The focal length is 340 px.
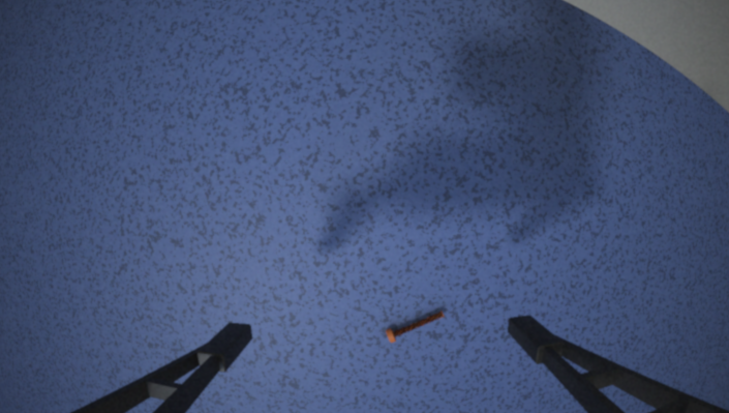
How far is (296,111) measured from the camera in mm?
209

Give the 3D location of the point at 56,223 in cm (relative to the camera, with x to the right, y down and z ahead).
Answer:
(-26.6, 1.6, 21.3)

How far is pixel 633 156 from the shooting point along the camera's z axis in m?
0.21

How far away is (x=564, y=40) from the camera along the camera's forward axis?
205 millimetres

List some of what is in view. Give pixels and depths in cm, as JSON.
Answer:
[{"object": "bolt", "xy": [412, 326], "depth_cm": 20.8}]

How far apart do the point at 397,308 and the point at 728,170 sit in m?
0.36

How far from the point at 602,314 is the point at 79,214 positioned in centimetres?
42.2

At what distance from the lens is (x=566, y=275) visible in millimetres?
212

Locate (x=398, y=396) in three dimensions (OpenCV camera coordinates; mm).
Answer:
(23, 134, 216)

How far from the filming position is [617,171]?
0.21 m

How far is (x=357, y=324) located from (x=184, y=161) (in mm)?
158

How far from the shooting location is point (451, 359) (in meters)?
0.21

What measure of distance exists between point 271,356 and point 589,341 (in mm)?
239

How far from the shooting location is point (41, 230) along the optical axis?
0.701ft

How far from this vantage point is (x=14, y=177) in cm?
21.2
